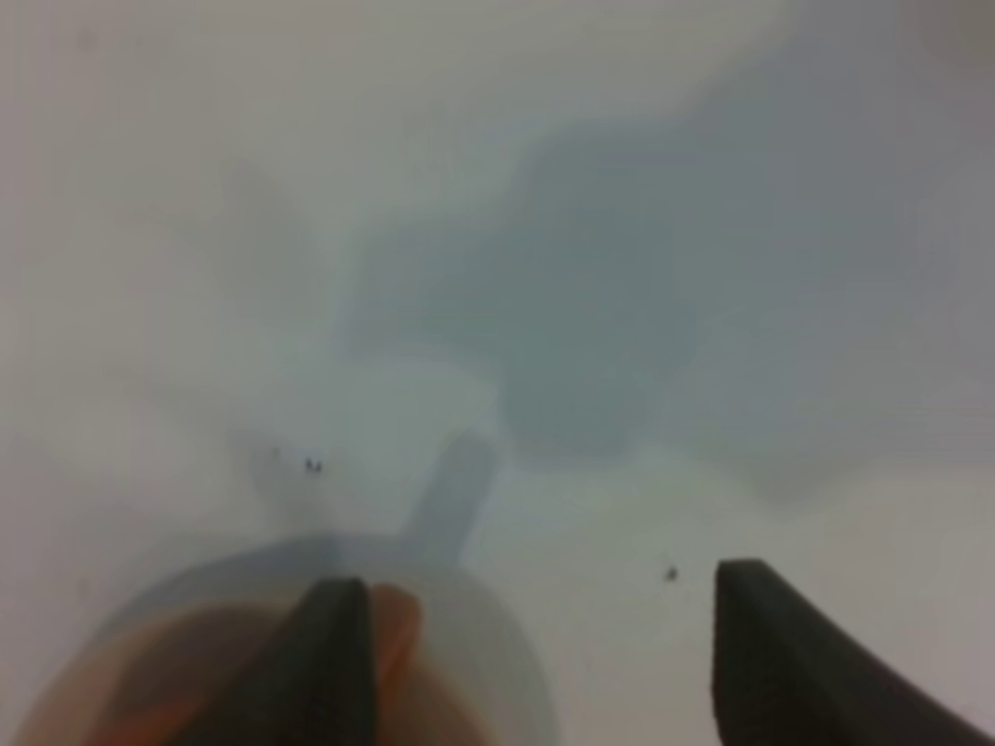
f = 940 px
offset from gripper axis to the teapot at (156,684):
left 7.1 cm / down 6.1 cm
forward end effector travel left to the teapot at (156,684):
5.9 cm
